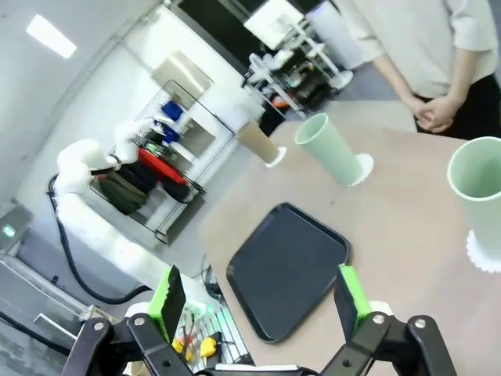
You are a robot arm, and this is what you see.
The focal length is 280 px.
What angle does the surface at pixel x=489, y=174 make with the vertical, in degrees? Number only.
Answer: 6
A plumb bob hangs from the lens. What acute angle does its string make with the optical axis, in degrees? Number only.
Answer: 66
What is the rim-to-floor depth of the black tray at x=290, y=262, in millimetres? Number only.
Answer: 13
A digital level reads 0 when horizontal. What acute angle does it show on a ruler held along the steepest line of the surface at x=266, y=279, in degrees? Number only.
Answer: 1
